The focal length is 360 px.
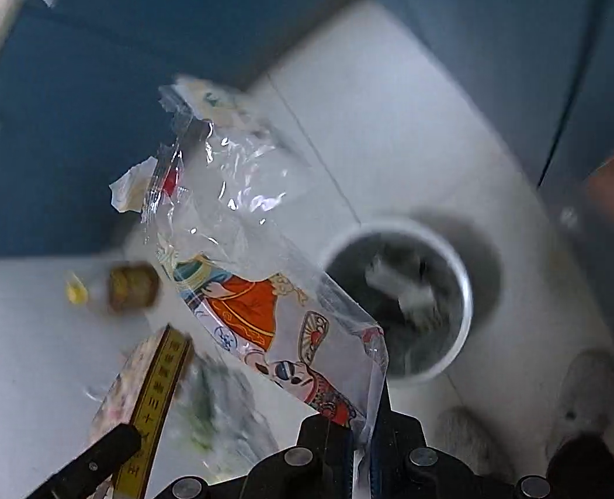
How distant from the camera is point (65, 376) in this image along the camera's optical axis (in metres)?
0.888

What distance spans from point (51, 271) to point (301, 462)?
1364 millimetres

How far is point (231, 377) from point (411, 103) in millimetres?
850

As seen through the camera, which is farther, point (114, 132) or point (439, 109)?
point (114, 132)

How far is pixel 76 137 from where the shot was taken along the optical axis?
0.777 m

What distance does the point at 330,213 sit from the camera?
2.691 feet

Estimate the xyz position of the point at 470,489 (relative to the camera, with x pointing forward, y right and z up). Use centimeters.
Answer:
(5.4, 3.1, -4.7)

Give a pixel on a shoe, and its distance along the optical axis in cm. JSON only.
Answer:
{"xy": [590, 393], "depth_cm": 46.4}

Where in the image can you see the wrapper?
(257, 270)

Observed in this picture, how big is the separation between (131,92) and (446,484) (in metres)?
0.973

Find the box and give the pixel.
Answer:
(152, 399)

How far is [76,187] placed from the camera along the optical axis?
91.9cm

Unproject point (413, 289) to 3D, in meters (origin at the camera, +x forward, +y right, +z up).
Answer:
(0.550, 0.167, -0.062)

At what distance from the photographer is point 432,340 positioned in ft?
1.648

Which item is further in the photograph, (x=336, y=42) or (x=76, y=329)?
(x=76, y=329)

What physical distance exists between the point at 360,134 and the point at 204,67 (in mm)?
459

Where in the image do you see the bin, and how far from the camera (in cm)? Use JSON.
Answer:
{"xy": [465, 282], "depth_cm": 41.3}

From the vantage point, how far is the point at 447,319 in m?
0.499

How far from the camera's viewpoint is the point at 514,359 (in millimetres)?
604

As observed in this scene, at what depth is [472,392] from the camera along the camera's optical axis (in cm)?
64.5

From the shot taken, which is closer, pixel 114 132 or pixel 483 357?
pixel 483 357
